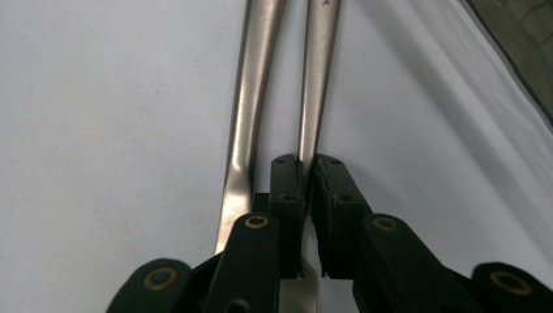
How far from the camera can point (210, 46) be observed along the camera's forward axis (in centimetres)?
10.1

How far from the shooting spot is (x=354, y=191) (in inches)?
2.93

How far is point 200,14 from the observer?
10.0 centimetres

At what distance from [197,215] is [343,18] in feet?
0.29

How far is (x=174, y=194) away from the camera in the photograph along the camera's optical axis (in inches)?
4.13

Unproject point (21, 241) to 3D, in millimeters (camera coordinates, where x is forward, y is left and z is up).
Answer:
(105, 95, -31)

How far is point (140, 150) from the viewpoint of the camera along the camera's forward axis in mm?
103

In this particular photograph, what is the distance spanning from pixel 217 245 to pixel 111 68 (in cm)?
7.5

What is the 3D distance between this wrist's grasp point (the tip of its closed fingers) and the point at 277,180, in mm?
34

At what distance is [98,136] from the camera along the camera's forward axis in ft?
0.34

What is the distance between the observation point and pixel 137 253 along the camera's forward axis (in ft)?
0.35

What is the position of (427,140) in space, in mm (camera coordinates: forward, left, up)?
(105, -56, 7)

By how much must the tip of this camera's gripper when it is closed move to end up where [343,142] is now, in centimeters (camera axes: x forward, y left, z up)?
(-0.8, -1.6, 1.4)

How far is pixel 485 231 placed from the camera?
108 millimetres

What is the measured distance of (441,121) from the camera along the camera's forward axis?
10.4 cm

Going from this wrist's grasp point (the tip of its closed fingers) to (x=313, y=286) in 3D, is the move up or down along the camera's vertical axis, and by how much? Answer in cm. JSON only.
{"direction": "down", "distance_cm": 3.3}

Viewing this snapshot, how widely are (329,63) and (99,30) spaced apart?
0.08 m

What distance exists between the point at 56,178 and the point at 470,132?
0.507 feet

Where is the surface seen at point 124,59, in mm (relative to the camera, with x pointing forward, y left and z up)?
(101, 54, 35)

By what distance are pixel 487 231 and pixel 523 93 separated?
0.176ft

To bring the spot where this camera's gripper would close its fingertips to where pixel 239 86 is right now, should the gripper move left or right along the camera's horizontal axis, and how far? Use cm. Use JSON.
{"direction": "left", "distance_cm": 2.2}

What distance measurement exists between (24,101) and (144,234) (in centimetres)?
6.4
